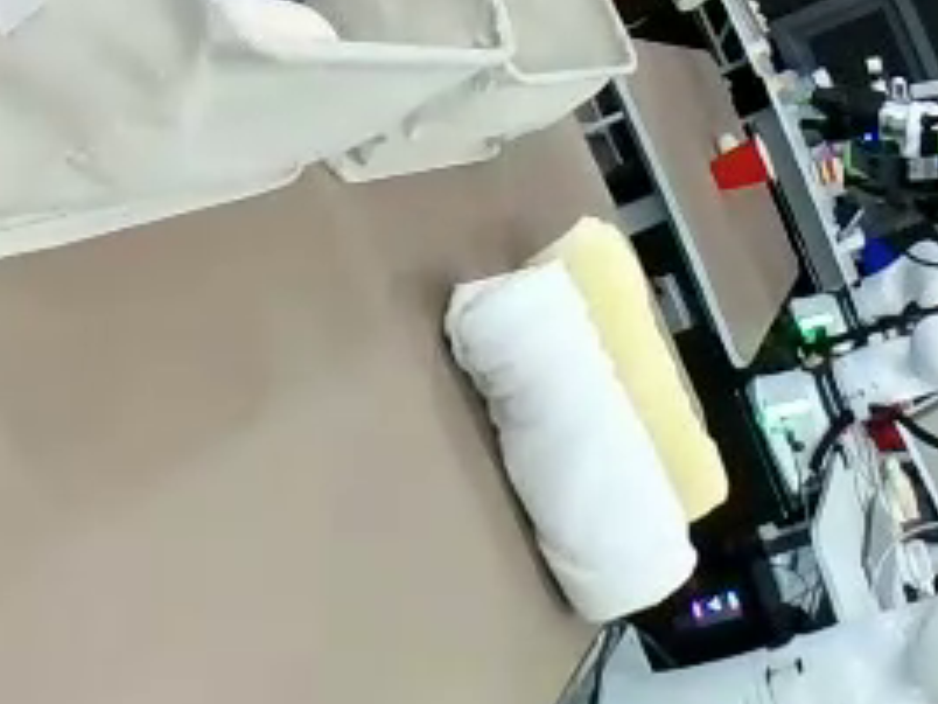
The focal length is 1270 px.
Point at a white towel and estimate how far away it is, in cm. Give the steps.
Position in the image: (582, 464)
Edge pixels: (499, 277), (645, 603)
Size in the image = √((645 − 499)² + (603 − 277)²) = 357 px
True size ≈ 20.5 cm
Distance from the camera = focal length × true size / size in the image = 1270 × 20.5 / 357 = 72.9 cm
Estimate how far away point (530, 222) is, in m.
0.945
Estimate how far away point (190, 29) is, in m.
0.337
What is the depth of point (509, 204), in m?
0.918
